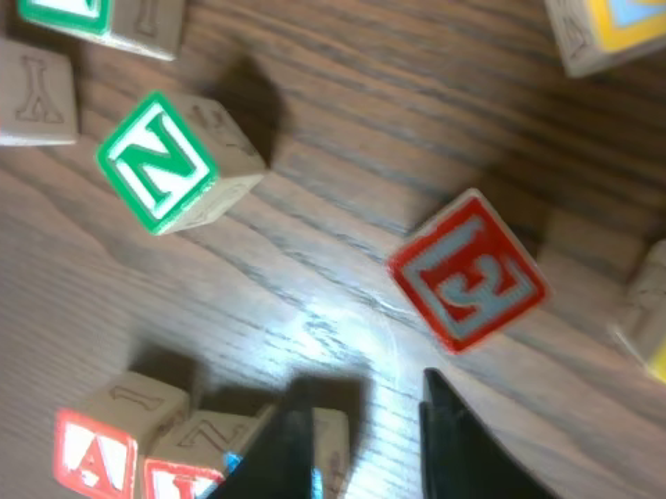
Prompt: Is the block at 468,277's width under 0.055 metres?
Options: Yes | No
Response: Yes

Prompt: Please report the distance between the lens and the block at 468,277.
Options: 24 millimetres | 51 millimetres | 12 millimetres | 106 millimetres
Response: 106 millimetres

